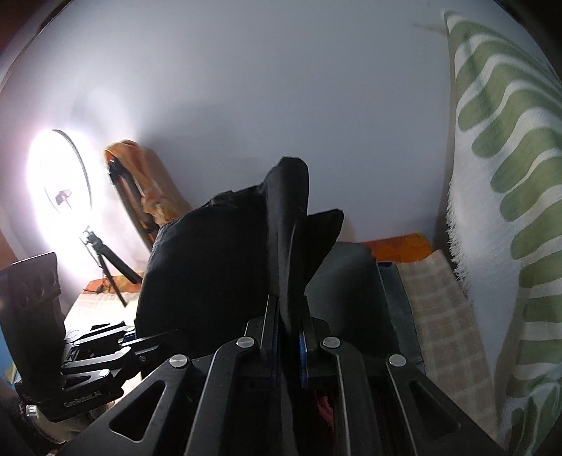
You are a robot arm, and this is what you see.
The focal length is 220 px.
Q: For this image, determine the depth of the point at (178,134). (Unit: centimeters) Don't use digits.
A: twenty-nine centimetres
Q: Camera distance of the point at (176,117)? (Unit: centimeters) Don't use digits.
A: twenty-seven centimetres
Q: depth check: the point at (350,131) vs the point at (435,334), which is farther
A: the point at (350,131)
Q: What's the additional depth of the point at (111,288) compared with the point at (233,161)? (Unit: centimeters) Don't use digits.
A: nineteen centimetres
